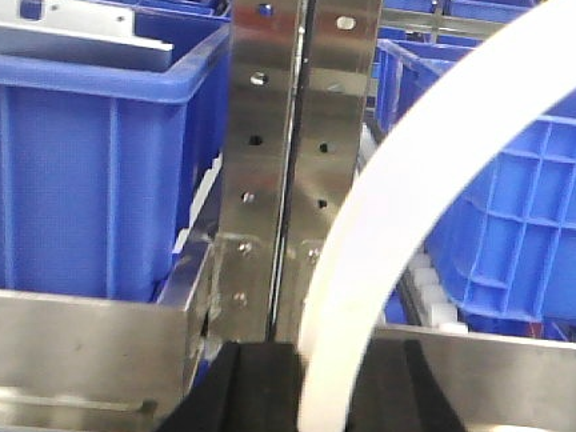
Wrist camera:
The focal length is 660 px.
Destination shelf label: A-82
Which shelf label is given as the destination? The destination shelf label is A-82.
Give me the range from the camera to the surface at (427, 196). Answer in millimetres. approximately 93 mm
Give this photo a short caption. Blue bins around a metal post
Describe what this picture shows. Blue plastic bins sit on either side of a shiny metal post on a metal frame, with a curved white strip crossing the foreground and dark gripper parts at the bottom.
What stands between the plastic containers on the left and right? A shiny metal post
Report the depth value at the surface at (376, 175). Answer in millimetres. approximately 96 mm
